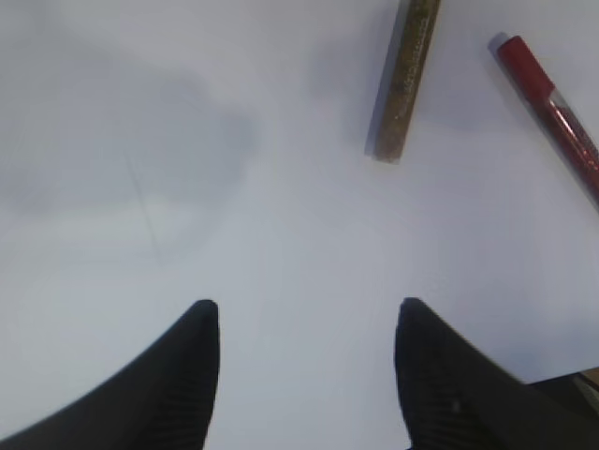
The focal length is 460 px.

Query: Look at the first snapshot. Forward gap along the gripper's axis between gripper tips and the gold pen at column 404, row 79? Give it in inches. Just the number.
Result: 5.0
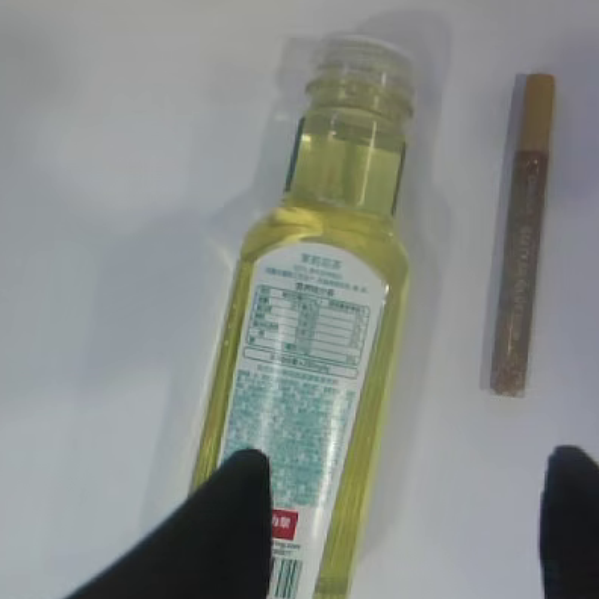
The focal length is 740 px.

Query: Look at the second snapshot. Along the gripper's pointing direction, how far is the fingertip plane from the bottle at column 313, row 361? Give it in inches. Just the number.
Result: 4.5
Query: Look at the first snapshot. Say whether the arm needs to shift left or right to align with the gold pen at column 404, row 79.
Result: right
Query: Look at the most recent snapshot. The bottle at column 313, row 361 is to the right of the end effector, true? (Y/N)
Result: N
